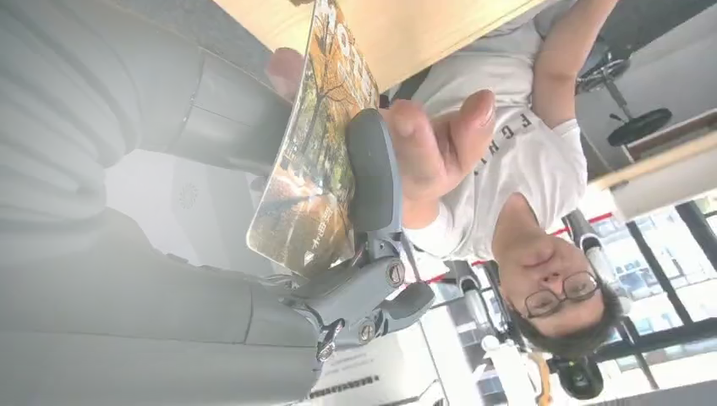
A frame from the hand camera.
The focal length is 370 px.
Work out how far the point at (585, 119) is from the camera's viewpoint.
2.35 m
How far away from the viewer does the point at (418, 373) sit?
4.81 m
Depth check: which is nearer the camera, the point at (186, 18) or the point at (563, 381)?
the point at (186, 18)
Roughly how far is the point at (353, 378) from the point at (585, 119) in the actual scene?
4.15 m
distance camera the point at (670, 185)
2.10 m
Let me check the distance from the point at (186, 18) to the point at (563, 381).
2.05 m
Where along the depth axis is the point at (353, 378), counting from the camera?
4.90 m
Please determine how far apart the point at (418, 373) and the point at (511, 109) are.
4.69 m
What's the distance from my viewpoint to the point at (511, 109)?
0.83 m
